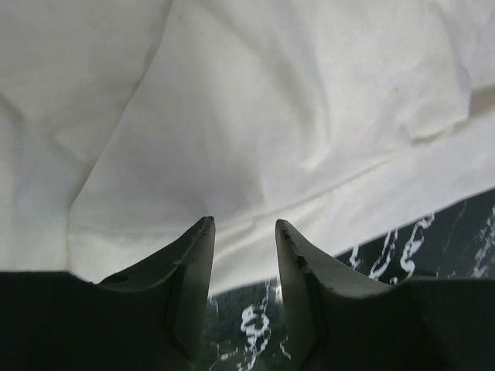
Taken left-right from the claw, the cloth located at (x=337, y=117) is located 4.9 centimetres right.
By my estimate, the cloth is 16.0 centimetres from the camera.
